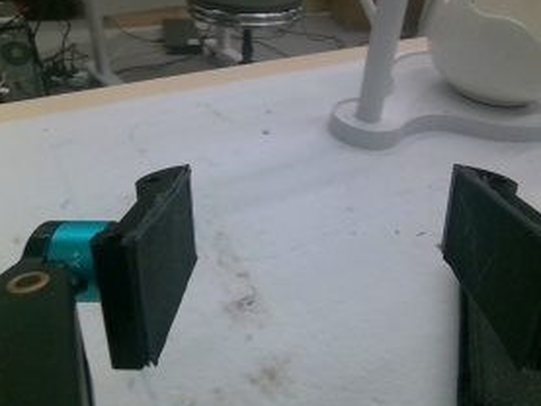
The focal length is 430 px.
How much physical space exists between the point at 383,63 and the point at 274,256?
167 mm

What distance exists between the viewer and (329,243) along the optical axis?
0.787ft

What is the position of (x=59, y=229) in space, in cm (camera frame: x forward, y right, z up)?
(8.4, -4.1, -0.5)

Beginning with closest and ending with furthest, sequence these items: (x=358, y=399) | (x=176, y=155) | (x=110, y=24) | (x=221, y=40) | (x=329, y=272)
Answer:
(x=358, y=399) < (x=329, y=272) < (x=176, y=155) < (x=221, y=40) < (x=110, y=24)

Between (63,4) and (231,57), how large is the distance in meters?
1.04

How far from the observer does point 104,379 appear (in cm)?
17.3

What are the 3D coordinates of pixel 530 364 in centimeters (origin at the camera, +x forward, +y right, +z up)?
(7.5, 4.7, -2.9)

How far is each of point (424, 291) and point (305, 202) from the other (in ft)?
0.29

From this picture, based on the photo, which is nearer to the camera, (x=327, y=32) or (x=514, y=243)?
(x=514, y=243)

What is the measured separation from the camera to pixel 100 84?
1689mm

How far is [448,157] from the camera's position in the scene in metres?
0.32

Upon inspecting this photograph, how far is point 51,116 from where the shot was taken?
0.33m

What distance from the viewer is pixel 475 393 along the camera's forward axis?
16.7cm

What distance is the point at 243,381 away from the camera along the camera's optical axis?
0.574 ft

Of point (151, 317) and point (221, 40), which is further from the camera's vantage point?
point (221, 40)

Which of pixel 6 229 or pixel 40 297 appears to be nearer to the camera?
pixel 40 297

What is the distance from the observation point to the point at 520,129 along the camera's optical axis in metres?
0.34

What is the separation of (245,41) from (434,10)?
2.743ft

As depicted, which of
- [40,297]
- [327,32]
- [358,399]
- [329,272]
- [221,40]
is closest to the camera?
[40,297]

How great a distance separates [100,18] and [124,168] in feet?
5.11

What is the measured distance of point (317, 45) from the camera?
7.475ft

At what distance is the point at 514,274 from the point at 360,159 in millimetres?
235

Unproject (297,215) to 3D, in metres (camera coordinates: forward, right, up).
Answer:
(0.256, 0.017, -0.007)
